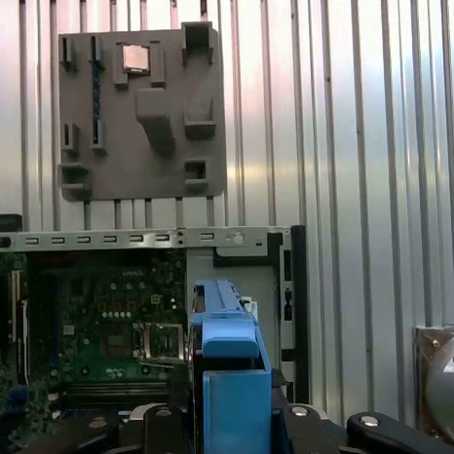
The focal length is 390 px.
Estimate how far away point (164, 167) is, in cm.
49.4
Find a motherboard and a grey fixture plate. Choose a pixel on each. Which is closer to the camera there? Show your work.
Motherboard: at (88, 328), depth ≈ 47.6 cm
Grey fixture plate: at (141, 93), depth ≈ 35.6 cm
Compare the depths: 35.6 < 47.6
Answer: grey fixture plate
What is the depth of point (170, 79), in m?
0.495
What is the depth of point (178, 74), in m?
0.495
